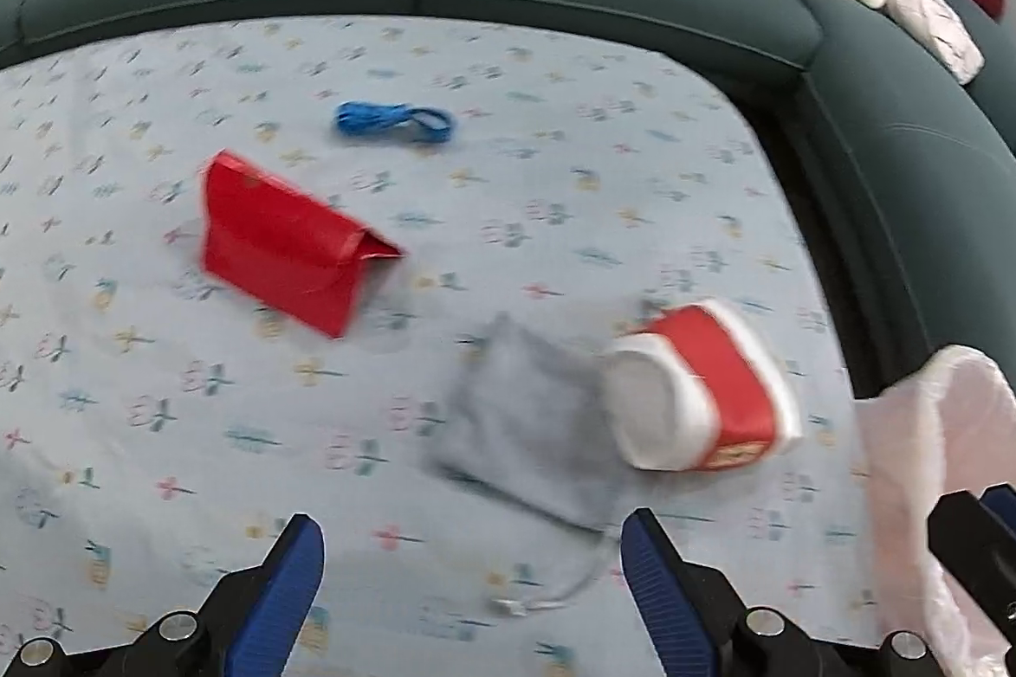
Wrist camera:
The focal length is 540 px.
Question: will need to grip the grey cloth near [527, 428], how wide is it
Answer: 95 mm

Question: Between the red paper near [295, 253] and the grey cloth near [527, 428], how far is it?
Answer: 125 mm

